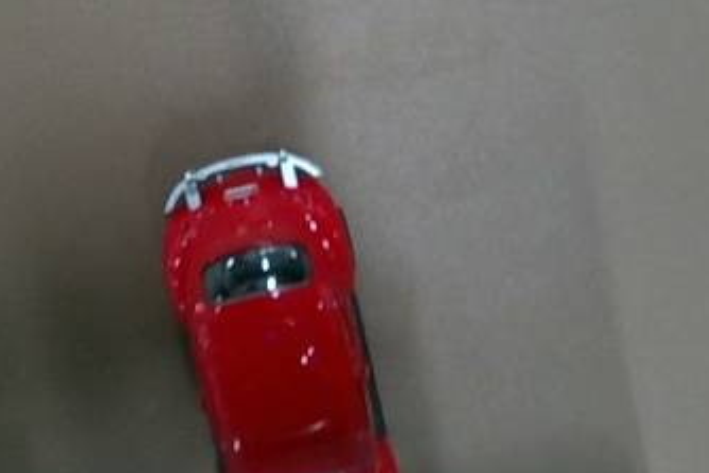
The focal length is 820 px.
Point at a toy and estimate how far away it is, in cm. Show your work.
Position in the image: (260, 274)
Edge pixels: (201, 393), (366, 352)
Span in pixels = √((366 - 201)² + (393 - 352)²) = 170 px
Physical span ≈ 3.9 cm
Depth = focal length · physical span / span in pixels = 820 · 3.9 / 170 = 18.8 cm
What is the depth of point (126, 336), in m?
0.22
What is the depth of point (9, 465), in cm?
22.3
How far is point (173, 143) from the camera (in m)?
0.21
